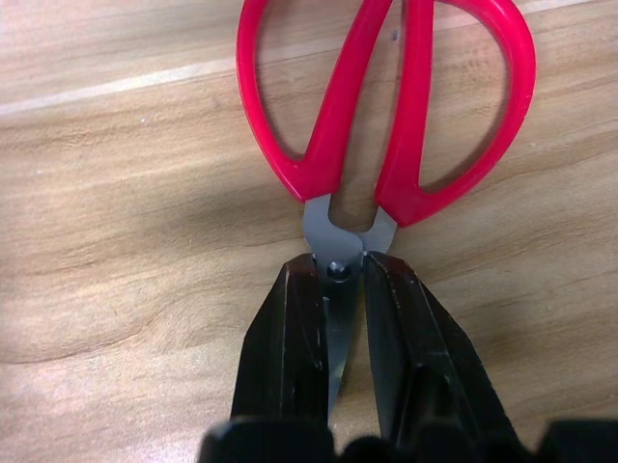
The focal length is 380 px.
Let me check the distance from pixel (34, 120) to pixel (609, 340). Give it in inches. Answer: About 7.3 in
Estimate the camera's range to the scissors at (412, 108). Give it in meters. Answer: About 0.110 m
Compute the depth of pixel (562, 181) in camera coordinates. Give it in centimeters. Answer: About 11.5 cm
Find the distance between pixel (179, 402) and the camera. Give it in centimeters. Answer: About 10.6 cm
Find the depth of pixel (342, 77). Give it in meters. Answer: About 0.110 m
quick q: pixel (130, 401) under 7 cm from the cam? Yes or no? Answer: No
